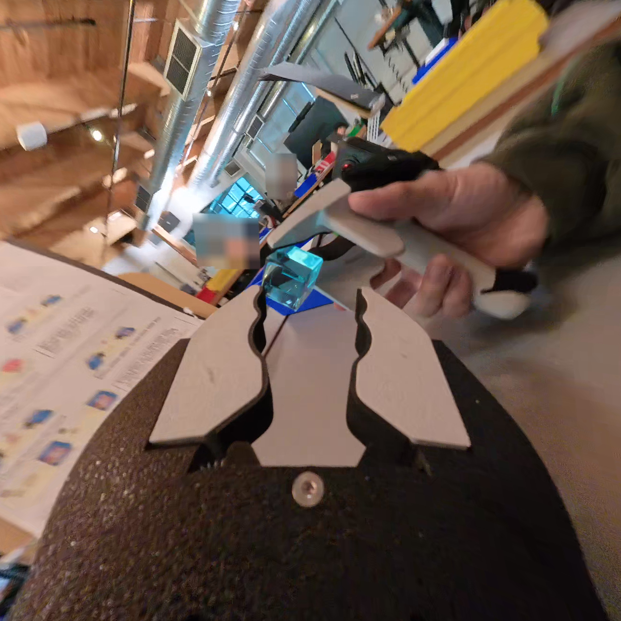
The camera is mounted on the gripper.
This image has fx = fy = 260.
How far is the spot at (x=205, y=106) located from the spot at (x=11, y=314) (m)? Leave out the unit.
6.031
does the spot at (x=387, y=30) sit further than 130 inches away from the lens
no
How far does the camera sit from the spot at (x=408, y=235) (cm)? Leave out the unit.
16.9
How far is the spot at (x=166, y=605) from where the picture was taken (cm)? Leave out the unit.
3.7
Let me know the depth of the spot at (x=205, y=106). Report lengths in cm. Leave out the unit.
482.7
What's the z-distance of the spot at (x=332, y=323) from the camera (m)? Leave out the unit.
0.389
